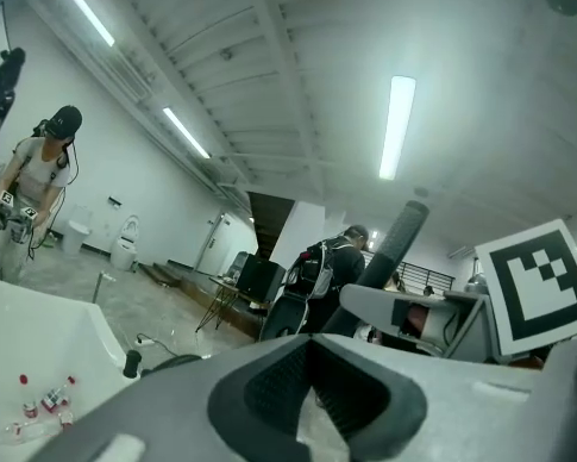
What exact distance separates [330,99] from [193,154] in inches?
134.41

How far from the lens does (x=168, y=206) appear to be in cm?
386.0

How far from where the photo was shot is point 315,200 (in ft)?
10.831

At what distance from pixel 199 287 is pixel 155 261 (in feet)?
5.144

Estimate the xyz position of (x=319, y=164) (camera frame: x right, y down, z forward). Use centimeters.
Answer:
(45.7, -101.5, 264.1)

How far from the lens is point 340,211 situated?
10.434 feet

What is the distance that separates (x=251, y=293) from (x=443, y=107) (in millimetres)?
2834

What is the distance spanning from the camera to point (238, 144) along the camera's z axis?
310.9 cm

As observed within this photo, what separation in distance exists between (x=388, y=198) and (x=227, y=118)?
2905mm

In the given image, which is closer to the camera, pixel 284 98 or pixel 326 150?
pixel 284 98

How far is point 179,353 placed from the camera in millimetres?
1462

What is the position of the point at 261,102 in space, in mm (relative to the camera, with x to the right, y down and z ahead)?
(-384, -1668, 2102)

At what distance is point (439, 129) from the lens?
52.63 inches

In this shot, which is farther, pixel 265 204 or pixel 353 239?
pixel 265 204

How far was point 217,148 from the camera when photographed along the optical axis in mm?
3107

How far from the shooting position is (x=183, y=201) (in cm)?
417.7

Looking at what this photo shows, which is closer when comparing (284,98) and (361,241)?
(361,241)

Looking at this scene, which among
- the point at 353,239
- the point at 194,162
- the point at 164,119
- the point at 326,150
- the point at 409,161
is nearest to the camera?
the point at 353,239

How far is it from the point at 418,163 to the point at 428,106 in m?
0.793

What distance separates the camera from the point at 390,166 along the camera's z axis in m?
1.737

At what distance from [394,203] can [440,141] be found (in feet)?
4.667

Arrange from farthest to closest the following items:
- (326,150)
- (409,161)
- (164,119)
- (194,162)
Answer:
(194,162) → (164,119) → (326,150) → (409,161)

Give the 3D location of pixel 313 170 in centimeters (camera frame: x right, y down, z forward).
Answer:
(37.0, -92.4, 266.7)
